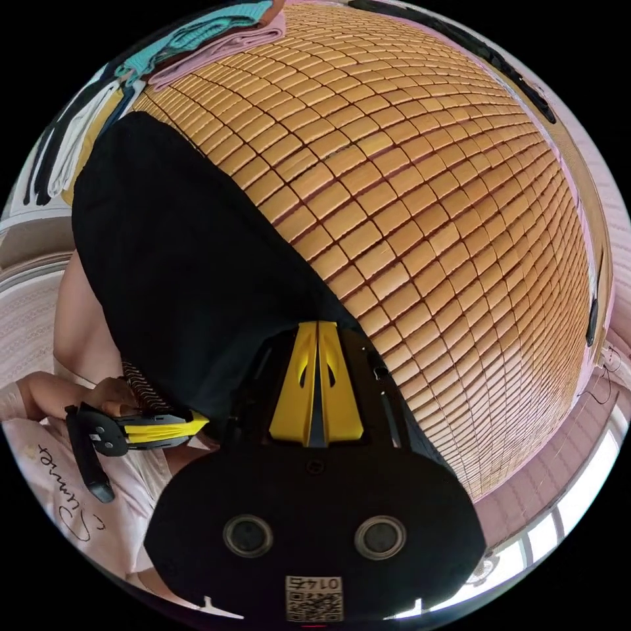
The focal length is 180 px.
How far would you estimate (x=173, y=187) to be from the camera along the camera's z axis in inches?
5.42

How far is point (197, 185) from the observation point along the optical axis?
14.3 cm

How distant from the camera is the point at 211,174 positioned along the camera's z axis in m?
0.144

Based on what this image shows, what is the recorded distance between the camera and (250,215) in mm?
160
